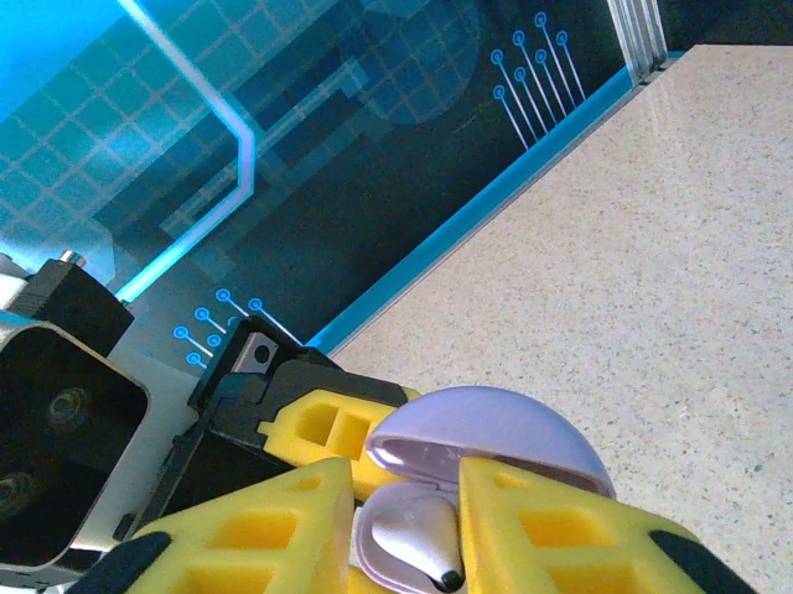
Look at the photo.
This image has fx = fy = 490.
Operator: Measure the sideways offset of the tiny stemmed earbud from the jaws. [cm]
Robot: right: 0.2
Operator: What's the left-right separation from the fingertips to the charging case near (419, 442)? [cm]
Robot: right: 0.3
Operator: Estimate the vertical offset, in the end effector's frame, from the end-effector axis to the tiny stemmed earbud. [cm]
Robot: down: 1.1
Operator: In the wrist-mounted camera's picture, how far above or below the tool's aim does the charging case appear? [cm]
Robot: up: 0.3
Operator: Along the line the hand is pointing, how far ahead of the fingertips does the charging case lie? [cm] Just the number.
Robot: 0.7
